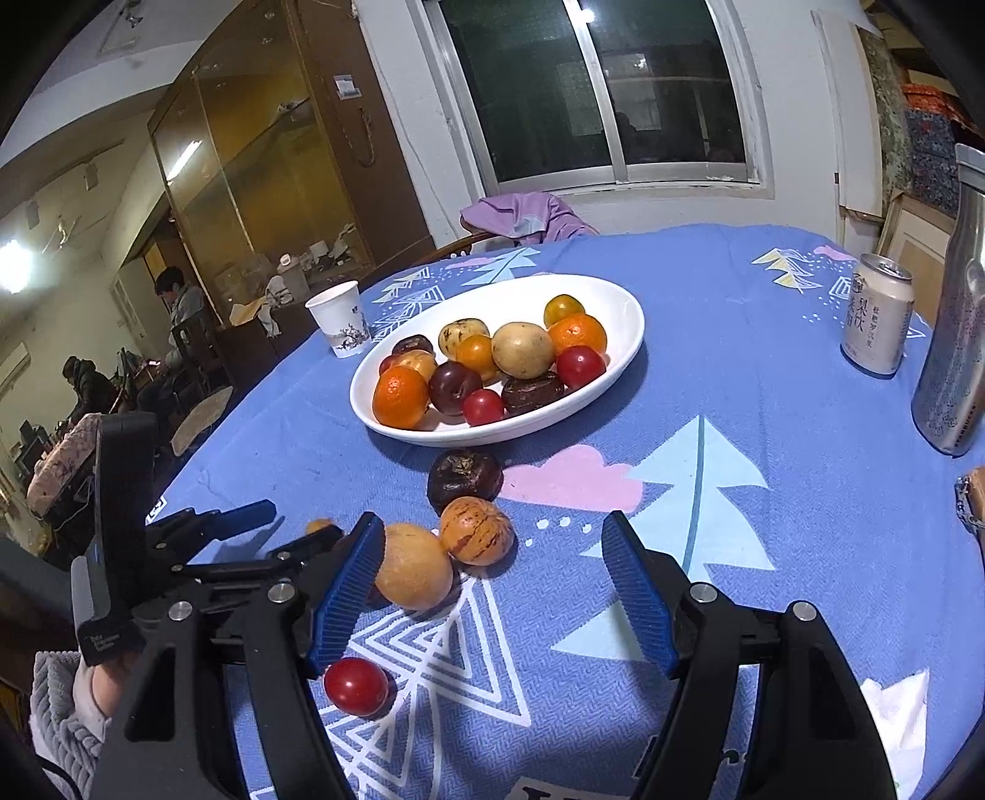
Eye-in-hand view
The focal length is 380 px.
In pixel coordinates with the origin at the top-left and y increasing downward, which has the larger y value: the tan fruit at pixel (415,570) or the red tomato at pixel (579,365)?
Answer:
the tan fruit
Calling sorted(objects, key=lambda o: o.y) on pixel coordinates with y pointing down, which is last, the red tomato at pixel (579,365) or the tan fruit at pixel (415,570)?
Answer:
the tan fruit
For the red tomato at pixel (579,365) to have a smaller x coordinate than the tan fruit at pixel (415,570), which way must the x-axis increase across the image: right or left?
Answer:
left
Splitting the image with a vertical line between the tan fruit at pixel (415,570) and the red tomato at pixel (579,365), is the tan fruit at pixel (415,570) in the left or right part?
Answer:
left
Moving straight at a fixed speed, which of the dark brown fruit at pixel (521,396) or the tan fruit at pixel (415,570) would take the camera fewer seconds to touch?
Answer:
the tan fruit
